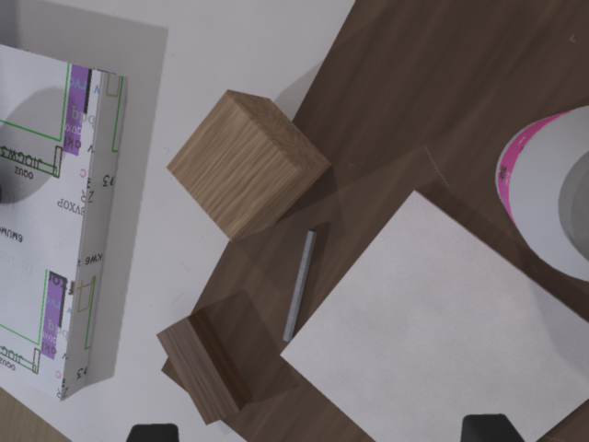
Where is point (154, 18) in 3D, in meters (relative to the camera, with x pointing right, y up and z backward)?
(-0.070, 0.101, -0.226)

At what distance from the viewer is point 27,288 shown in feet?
0.867

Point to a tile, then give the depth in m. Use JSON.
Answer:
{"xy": [442, 336], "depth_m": 0.196}

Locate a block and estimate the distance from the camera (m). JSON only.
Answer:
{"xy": [204, 366], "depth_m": 0.230}

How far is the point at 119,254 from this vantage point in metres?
0.259

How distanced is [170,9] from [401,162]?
0.136 metres

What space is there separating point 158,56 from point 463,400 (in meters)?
0.217

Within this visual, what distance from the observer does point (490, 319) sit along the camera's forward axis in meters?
0.188

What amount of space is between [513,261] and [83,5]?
24.6 cm

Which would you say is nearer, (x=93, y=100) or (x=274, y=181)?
(x=274, y=181)

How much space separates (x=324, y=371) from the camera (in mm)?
219

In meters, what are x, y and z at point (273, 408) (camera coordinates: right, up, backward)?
(-0.011, -0.098, -0.237)

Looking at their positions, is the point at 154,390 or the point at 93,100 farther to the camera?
the point at 154,390

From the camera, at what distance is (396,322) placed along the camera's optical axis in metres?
0.202

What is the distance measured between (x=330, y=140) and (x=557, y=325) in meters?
0.120

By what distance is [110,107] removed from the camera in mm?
233

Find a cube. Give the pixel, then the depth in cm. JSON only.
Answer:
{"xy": [247, 164], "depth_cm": 17.3}

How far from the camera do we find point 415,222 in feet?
0.630

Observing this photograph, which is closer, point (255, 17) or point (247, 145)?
point (247, 145)

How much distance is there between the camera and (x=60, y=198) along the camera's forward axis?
0.244 meters
